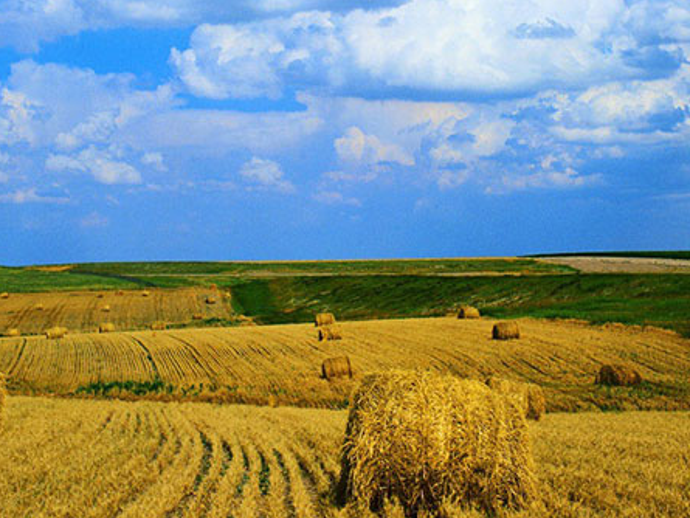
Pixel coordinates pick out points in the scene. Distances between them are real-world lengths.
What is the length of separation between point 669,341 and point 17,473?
29121 millimetres

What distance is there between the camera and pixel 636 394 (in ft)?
82.3

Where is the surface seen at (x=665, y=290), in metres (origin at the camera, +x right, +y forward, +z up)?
(20.76, 52.07, -2.07)

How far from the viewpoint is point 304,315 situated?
221ft

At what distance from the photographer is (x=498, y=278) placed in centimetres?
7064

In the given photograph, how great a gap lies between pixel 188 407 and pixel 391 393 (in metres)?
15.2

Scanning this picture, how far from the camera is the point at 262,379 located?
29831mm

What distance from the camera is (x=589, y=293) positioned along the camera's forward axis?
56.8 m

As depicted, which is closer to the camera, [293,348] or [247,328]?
[293,348]

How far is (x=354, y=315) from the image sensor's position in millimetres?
65734

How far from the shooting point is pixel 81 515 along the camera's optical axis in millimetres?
9640

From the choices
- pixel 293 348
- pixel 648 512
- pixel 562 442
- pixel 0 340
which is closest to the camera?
pixel 648 512

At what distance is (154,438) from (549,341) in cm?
2194

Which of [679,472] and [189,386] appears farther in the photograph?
[189,386]

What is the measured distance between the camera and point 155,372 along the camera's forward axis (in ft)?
107

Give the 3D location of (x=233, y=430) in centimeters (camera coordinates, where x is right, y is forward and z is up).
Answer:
(-240, 1783, -371)

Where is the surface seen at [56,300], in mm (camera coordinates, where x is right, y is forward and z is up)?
(-24946, 72585, -3605)

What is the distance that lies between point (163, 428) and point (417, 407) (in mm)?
10038

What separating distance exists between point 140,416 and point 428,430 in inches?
515

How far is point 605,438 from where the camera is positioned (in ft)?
49.3

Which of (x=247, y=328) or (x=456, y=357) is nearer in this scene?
(x=456, y=357)

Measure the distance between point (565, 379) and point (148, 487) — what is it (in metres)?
19.4

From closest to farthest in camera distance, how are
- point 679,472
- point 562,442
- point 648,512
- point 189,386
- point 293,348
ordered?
point 648,512 → point 679,472 → point 562,442 → point 189,386 → point 293,348
